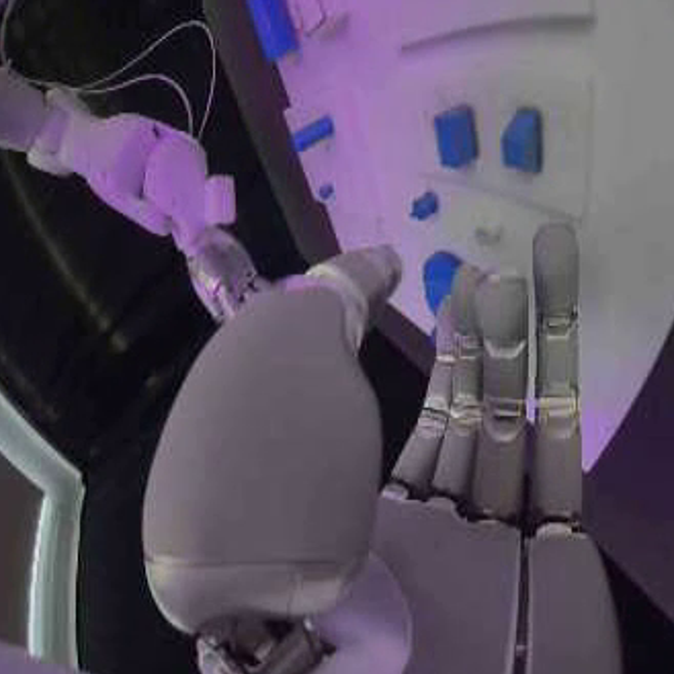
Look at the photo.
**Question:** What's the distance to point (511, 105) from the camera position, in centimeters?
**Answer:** Around 8.9 cm

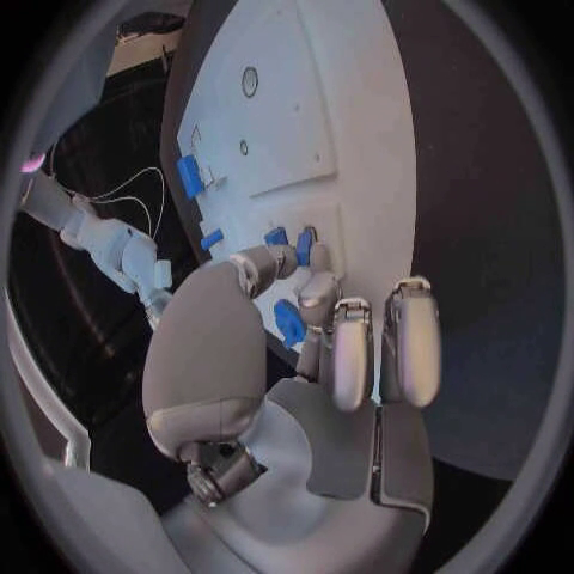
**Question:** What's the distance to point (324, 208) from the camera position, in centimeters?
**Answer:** Around 11.4 cm

